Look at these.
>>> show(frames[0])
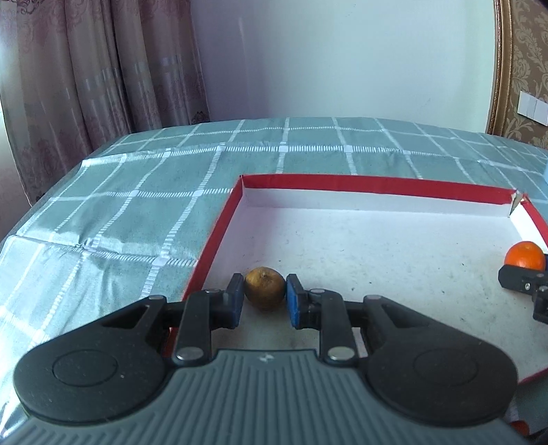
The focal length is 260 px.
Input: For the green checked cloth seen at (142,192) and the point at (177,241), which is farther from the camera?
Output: the green checked cloth seen at (142,192)
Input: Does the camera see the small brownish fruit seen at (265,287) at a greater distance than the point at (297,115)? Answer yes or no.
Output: no
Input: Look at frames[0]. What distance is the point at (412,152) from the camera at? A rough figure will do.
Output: 335 mm
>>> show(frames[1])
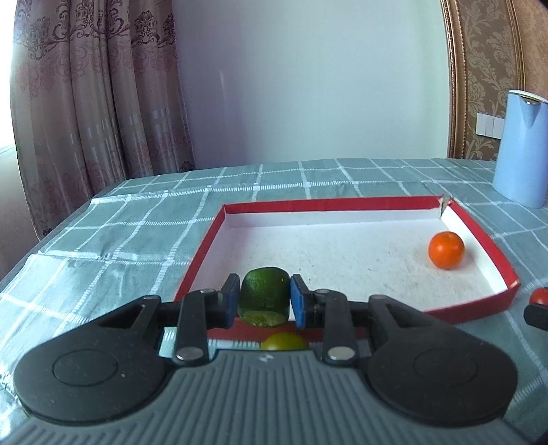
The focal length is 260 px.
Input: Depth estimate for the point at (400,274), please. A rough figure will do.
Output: 241 mm
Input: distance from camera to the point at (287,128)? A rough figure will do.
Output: 1106 mm
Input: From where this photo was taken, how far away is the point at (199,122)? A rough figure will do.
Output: 1186 mm
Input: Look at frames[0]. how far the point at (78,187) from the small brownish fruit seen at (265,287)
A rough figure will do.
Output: 378 mm
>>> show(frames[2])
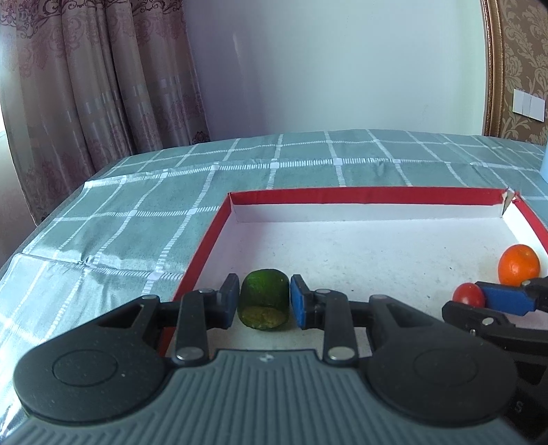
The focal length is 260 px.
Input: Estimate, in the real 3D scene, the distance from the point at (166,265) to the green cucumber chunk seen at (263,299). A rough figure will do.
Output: 120 mm
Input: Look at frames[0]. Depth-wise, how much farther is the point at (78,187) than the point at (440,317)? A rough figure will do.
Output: 188 mm
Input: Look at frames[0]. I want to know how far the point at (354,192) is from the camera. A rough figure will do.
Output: 230 mm
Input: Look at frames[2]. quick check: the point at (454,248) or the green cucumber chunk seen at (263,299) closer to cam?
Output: the green cucumber chunk seen at (263,299)
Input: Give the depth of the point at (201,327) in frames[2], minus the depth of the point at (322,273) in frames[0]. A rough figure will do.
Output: -109 mm
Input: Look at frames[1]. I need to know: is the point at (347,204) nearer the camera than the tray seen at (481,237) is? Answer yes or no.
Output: no
